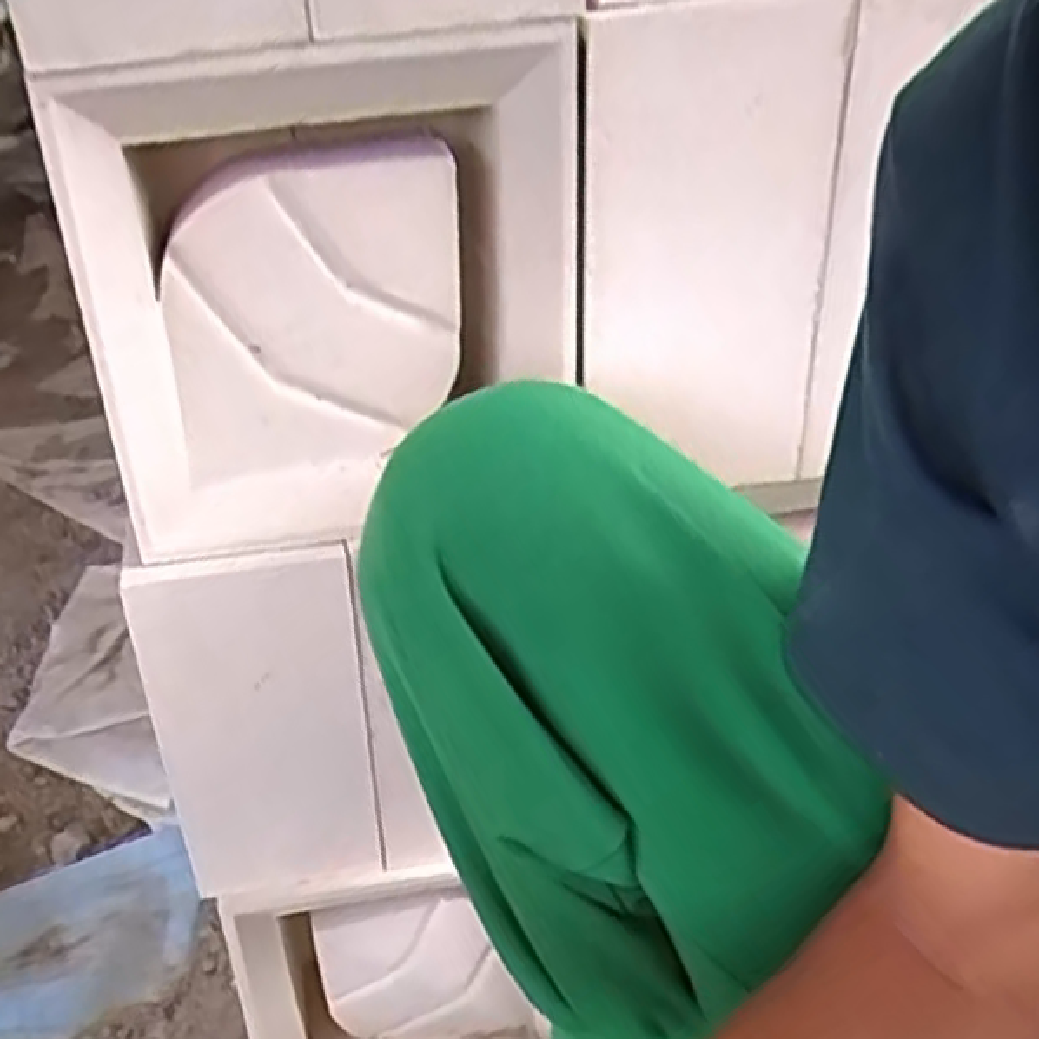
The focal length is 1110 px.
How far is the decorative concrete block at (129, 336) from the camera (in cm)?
49.8
